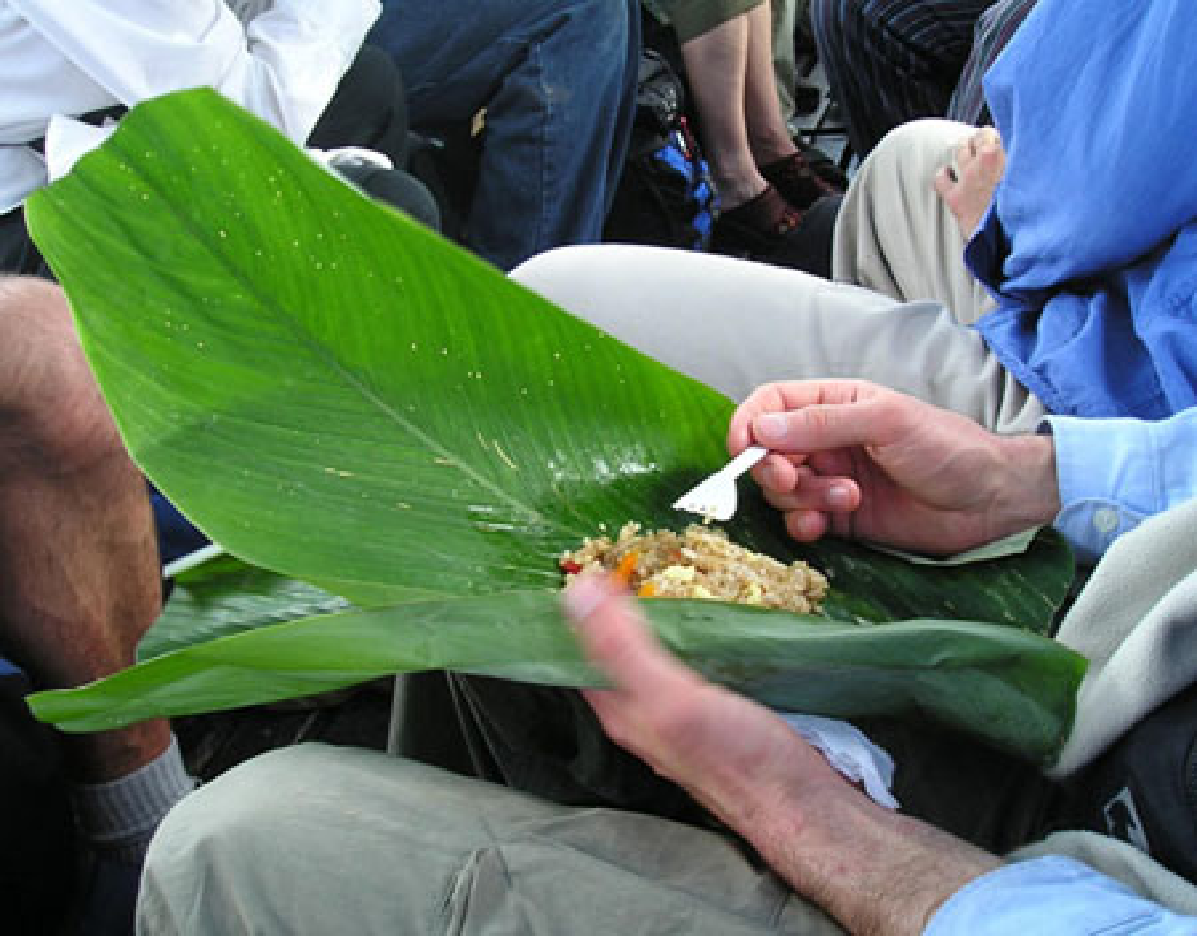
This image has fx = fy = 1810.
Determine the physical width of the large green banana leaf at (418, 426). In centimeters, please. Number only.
25.4
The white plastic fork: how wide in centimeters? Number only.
2.6
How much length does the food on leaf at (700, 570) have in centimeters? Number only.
14.7
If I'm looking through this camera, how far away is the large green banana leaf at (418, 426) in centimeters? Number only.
102.7
